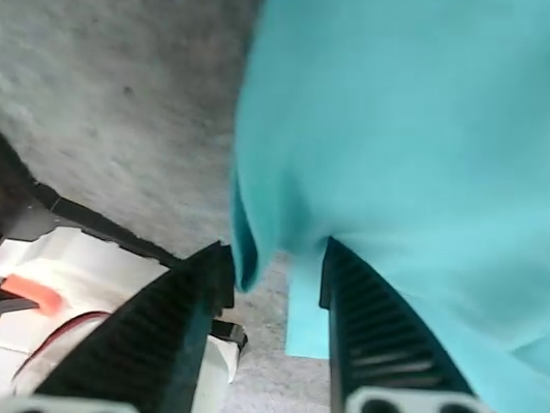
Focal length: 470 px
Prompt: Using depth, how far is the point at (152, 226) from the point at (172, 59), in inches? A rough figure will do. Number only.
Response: 3

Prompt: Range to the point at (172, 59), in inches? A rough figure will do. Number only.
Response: 4

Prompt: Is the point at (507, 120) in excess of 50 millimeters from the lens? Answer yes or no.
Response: Yes

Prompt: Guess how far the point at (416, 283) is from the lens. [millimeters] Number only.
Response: 133

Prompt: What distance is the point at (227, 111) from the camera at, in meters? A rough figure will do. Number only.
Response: 0.11

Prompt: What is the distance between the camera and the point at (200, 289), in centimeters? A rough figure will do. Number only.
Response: 11

